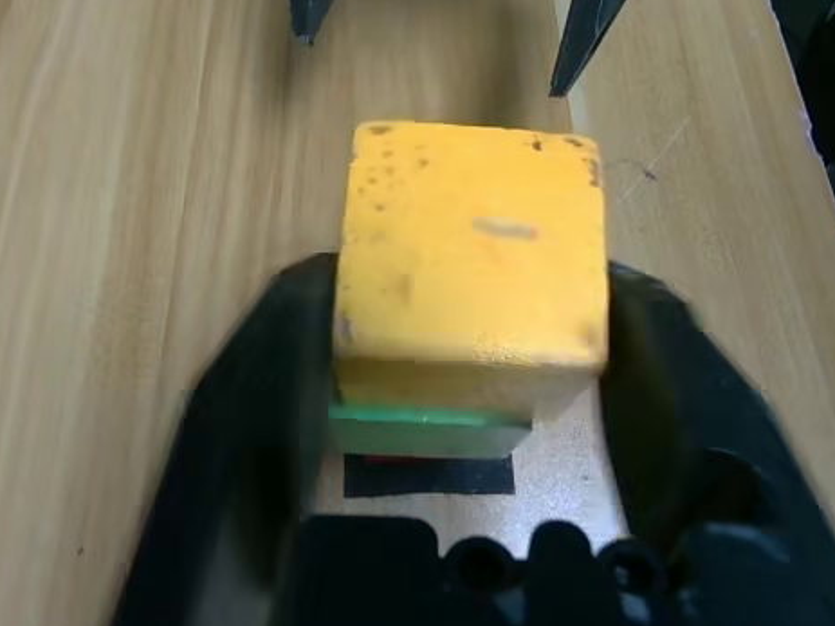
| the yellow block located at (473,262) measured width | 41 mm |
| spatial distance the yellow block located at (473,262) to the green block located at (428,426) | 34 mm |
